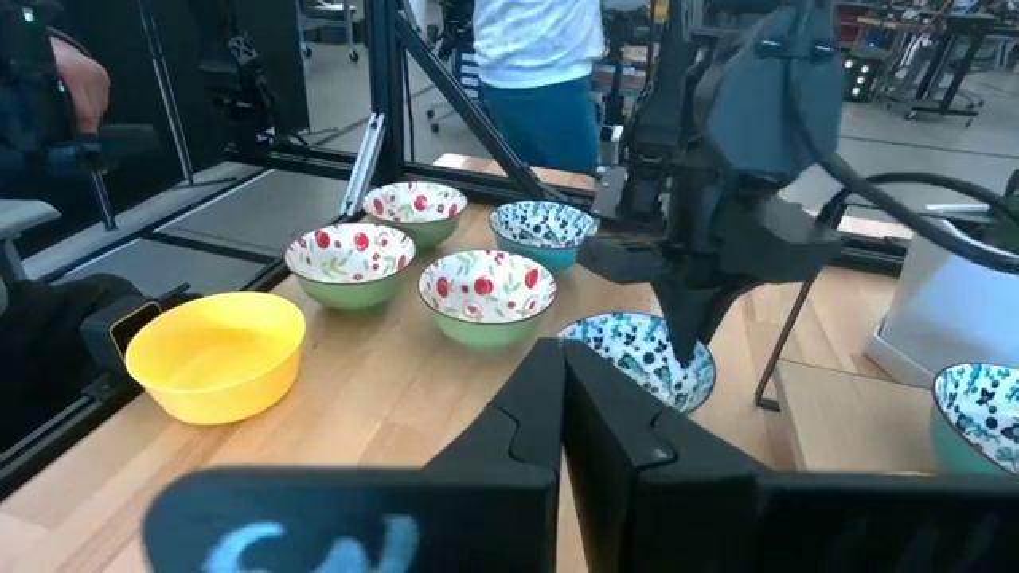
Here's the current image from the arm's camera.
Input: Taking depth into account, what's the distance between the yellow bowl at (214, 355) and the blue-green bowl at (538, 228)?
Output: approximately 14.6 inches
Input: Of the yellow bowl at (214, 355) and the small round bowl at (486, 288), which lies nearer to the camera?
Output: the yellow bowl
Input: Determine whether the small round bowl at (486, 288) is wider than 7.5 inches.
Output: no
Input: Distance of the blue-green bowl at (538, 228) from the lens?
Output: approximately 25.1 inches
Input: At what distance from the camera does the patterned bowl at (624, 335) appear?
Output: approximately 16.9 inches
